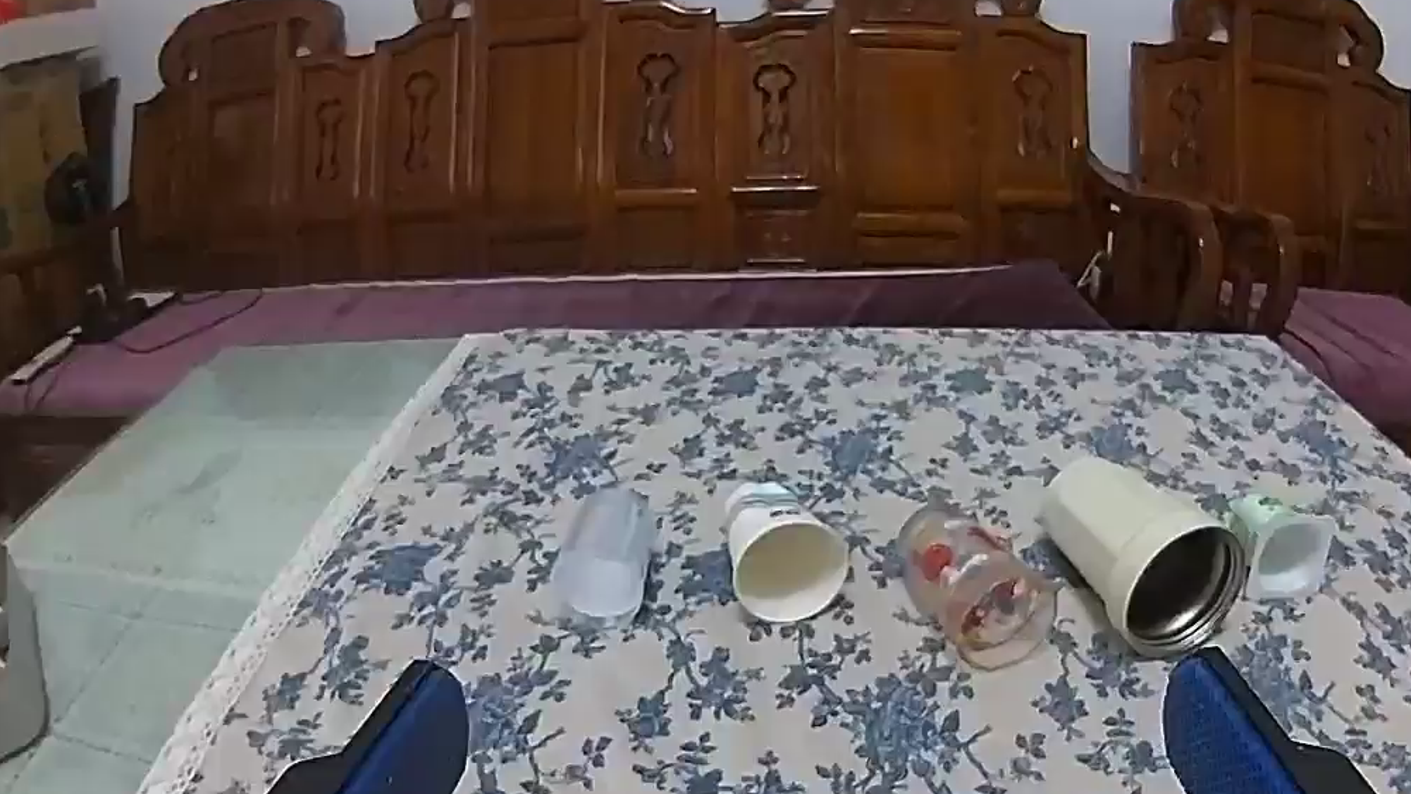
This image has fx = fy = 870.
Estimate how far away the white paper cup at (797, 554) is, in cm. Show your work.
Physical size ≈ 7.5 cm
Opposite edges: (729, 554), (849, 554)
Apparent size = 849 - 729 = 120 px
Distance from the camera = focal length × physical size / apparent size = 870 × 7.5 / 120 = 54.4 cm
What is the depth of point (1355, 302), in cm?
148.2
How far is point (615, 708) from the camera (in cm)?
46.0
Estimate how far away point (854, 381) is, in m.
0.862
